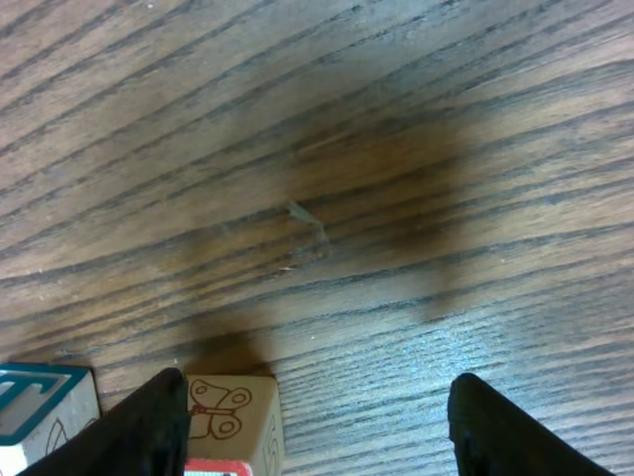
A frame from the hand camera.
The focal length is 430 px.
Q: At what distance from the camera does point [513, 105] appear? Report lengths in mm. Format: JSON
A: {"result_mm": 94}
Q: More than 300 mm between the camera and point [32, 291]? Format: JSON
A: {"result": false}
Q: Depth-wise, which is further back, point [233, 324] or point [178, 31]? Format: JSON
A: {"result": "point [233, 324]"}
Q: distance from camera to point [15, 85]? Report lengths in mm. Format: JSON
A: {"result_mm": 105}
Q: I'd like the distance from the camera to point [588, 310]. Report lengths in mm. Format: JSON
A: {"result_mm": 106}
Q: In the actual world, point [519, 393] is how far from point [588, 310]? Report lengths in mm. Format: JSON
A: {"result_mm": 29}
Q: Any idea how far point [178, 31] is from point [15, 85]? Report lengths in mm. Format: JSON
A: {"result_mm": 44}
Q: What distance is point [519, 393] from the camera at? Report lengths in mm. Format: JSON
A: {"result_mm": 115}
